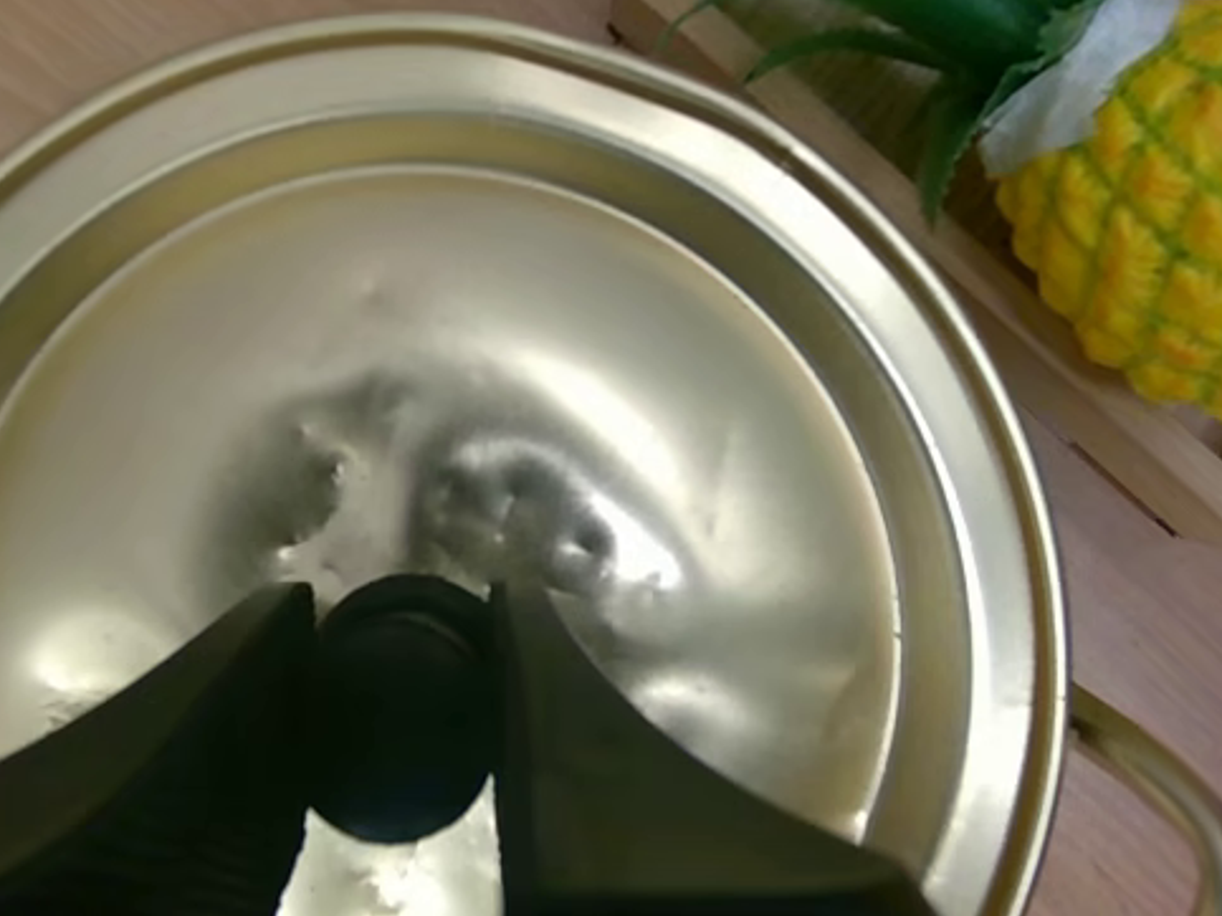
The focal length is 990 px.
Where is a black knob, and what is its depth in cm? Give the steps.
Position in the image: (408, 730)
Edges: (402, 575), (402, 843)
Apparent size = 843 − 575 = 268 px
Real size ≈ 3.1 cm
Distance from the camera = focal length × real size / apparent size = 990 × 3.1 / 268 = 11.5 cm
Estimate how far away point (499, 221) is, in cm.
14.0
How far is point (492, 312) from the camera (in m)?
0.14
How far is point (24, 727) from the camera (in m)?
0.14
